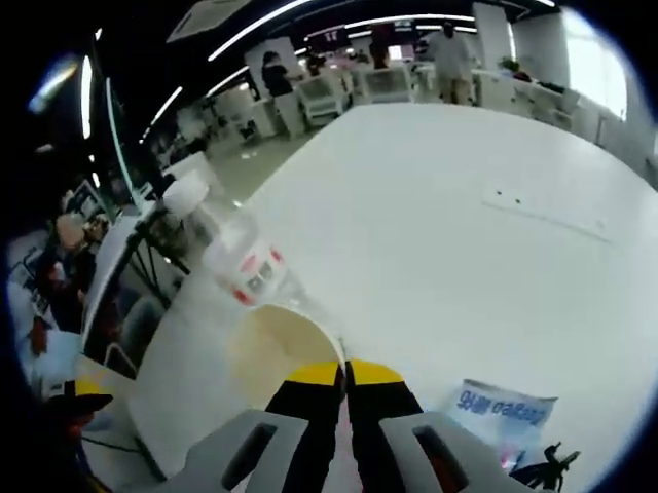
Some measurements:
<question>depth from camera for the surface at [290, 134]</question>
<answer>Somewhere near 9.3 ft.</answer>
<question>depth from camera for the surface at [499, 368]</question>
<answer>Somewhere near 0.4 ft.</answer>
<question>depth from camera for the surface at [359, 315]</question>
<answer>Somewhere near 0.7 ft.</answer>
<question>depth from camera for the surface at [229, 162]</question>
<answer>Somewhere near 10.4 ft.</answer>
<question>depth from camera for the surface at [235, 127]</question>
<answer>Somewhere near 11.2 ft.</answer>
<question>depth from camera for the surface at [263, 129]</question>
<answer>Somewhere near 10.2 ft.</answer>
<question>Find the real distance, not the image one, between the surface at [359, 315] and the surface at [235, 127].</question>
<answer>Somewhere around 15.2 ft.</answer>
